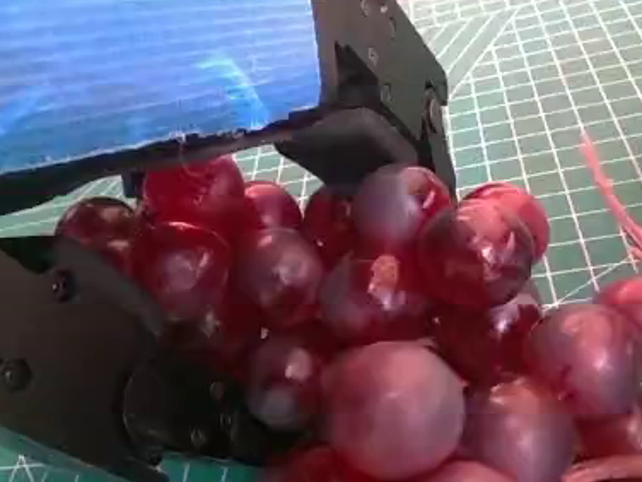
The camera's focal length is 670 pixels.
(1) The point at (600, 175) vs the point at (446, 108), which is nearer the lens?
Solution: The point at (600, 175)
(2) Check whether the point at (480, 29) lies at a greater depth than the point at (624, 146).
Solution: Yes
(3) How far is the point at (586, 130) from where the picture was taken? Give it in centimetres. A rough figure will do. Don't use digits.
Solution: Twenty centimetres
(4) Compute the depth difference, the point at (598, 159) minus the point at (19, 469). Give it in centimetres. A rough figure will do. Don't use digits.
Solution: Three centimetres
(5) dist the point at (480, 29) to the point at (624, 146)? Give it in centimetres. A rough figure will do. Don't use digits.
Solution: Ten centimetres
